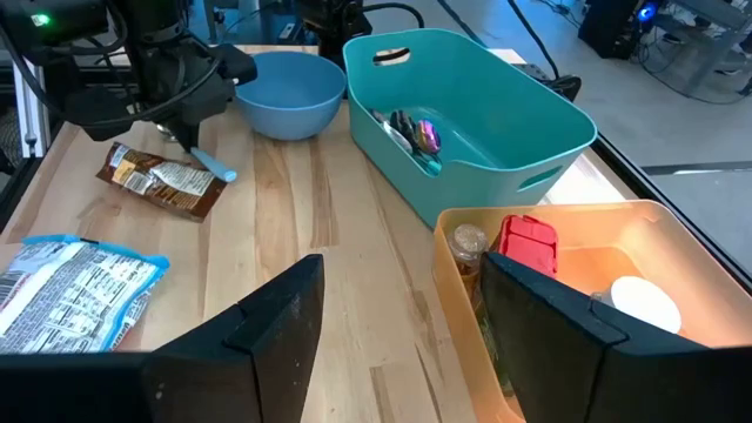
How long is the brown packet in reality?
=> 4.8 in
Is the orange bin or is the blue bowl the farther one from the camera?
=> the blue bowl
